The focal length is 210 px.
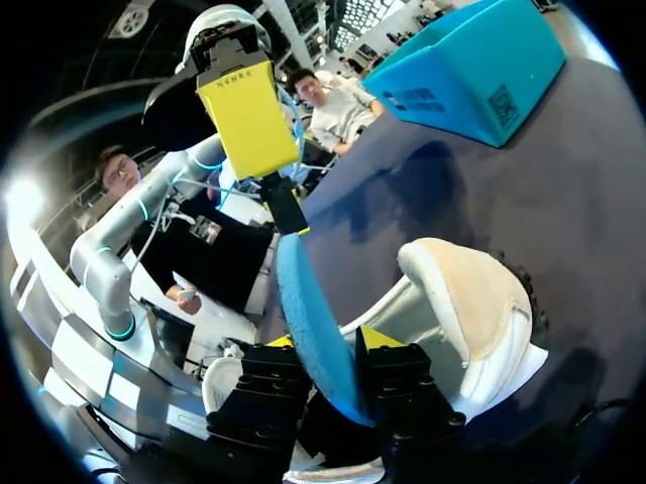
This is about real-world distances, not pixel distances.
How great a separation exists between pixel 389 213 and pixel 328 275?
6.02 inches

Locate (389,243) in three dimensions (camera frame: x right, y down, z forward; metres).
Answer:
(0.070, -0.006, 0.282)

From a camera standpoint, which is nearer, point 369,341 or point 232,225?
point 369,341

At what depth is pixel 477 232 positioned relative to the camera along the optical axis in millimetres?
173

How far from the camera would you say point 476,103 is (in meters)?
0.15

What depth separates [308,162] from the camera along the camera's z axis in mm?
2482

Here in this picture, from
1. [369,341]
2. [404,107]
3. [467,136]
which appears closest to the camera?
[369,341]

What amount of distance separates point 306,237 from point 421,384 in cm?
55.2

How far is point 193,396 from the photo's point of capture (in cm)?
47.5

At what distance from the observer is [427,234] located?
0.23 metres

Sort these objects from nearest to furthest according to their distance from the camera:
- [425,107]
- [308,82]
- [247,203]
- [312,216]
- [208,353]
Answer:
1. [425,107]
2. [312,216]
3. [308,82]
4. [208,353]
5. [247,203]

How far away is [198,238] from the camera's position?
2.379 ft

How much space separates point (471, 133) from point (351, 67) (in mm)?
6747

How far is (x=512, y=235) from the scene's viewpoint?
139 millimetres

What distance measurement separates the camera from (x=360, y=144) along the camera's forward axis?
0.63m

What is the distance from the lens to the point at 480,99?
14.2cm

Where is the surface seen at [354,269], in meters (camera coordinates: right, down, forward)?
(0.026, 0.033, 0.319)

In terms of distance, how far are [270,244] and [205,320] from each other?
2.51 meters

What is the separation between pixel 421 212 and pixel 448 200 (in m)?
0.04

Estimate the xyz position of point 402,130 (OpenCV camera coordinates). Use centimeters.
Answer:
(15.1, -27.4, 42.5)

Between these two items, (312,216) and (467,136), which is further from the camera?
(312,216)

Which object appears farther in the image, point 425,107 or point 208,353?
point 208,353

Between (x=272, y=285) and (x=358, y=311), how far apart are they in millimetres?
446
